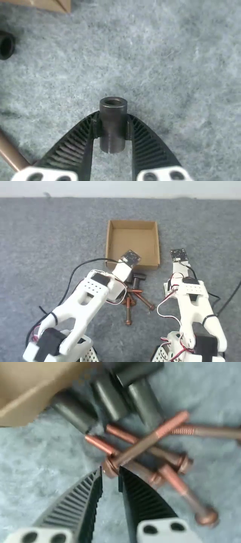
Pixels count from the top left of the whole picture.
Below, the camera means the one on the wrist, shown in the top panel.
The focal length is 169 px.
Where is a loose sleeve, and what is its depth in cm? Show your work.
Location: (5, 45)
Edges: (7, 32), (7, 58)
Span in the image = 58 − 32 = 26 px
True span ≈ 1.8 cm
Distance from the camera = focal length × true span / span in the image = 169 × 1.8 / 26 = 11.7 cm
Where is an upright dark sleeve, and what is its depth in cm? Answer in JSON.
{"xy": [113, 106], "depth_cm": 11.0}
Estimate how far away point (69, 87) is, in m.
0.13
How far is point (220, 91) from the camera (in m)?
0.13
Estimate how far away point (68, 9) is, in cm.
11.6
